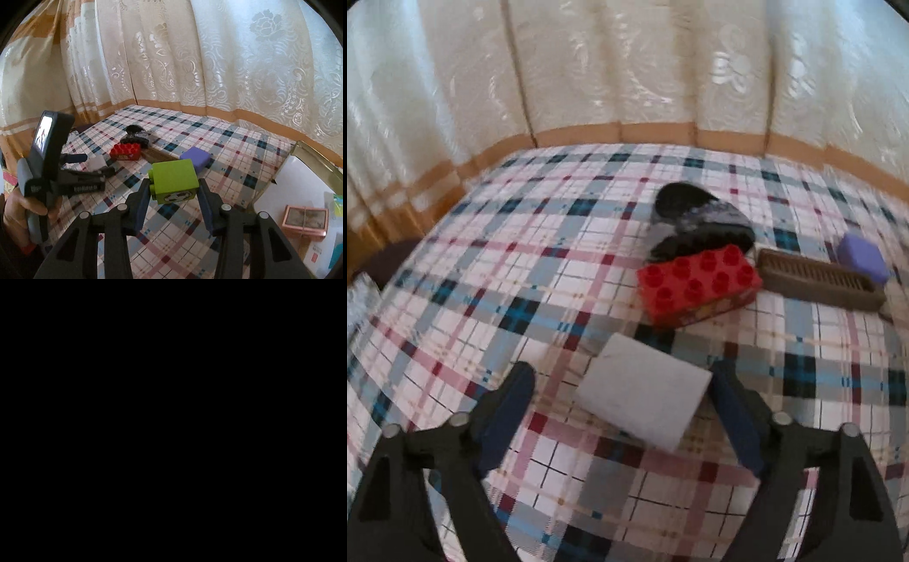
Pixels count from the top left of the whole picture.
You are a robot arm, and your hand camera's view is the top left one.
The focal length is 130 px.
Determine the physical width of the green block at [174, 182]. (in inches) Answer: 1.7 inches
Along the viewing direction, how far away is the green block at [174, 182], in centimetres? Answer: 11.1 centimetres
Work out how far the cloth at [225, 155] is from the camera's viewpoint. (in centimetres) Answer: 23.4 centimetres
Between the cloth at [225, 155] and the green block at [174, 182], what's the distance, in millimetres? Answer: 158 millimetres
